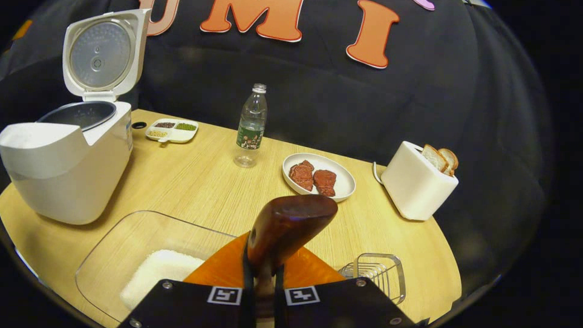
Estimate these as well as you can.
Camera distance of the table near (211, 183)? Reply in plain English.
=> The distance between the camera and the table near (211, 183) comes out to 38.3 cm.
Find the distance between the wooden spoon near (287, 225) and the camera. Reply in plain English.
=> The distance from the camera to the wooden spoon near (287, 225) is 7.5 cm.
Please report the distance between the lens and the spot at pixel (404, 221). Reply in plain English.
=> The spot at pixel (404, 221) sits 42.3 cm from the camera.
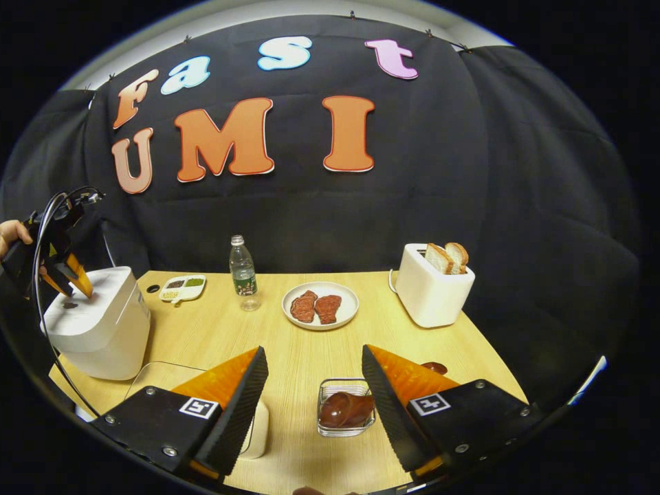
Camera distance of the bean tray near (181, 287)? Reply in plain English.
=> The distance between the camera and the bean tray near (181, 287) comes out to 60.9 cm.
Find the distance between the spot at pixel (333, 103) and the camera. Reply in plain English.
=> The distance from the camera to the spot at pixel (333, 103) is 54.3 cm.
Please report the distance between the lens and the wooden table near (282, 350). Reply in plain English.
=> The wooden table near (282, 350) sits 40.9 cm from the camera.
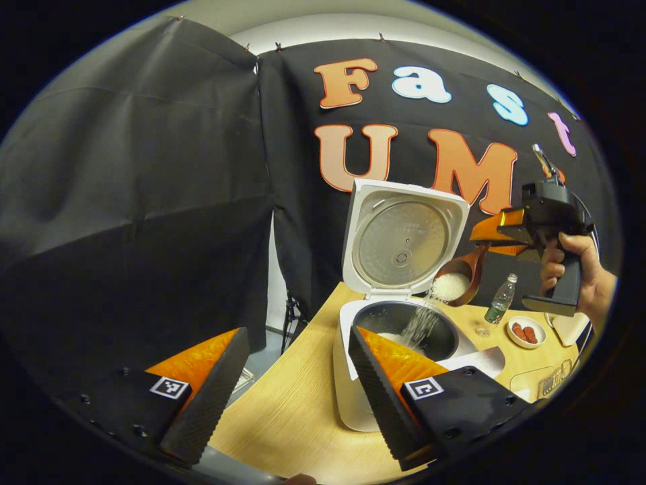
Camera distance of the cooker near (396, 324)? Reply in plain English.
=> The distance between the camera and the cooker near (396, 324) comes out to 43.7 cm.
Find the distance between the spot at pixel (147, 308) and the camera. Reply in plain English.
=> The distance from the camera to the spot at pixel (147, 308) is 40.8 cm.
Please report the distance between the lens and the spot at pixel (262, 308). Reply in plain English.
=> The spot at pixel (262, 308) sits 109.8 cm from the camera.
